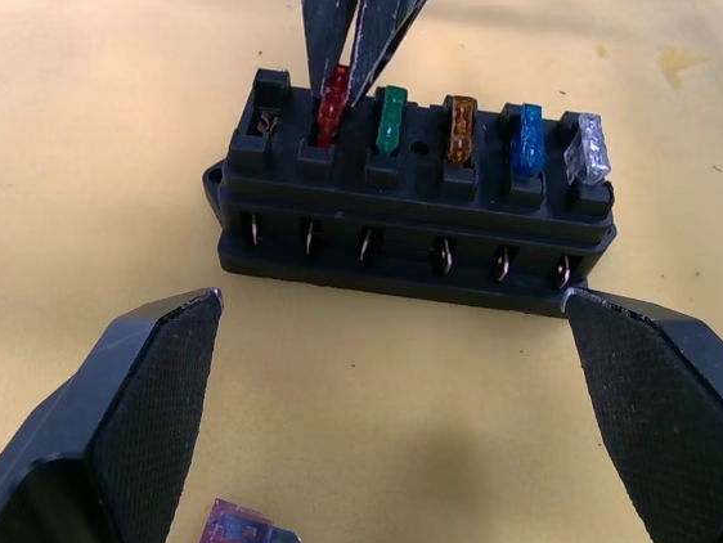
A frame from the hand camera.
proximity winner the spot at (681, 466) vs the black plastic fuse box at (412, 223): the spot at (681, 466)
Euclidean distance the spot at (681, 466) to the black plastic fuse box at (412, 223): 71 mm
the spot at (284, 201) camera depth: 119 mm
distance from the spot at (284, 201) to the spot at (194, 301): 38 mm
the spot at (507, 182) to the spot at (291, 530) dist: 88 mm
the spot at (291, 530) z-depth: 101 mm
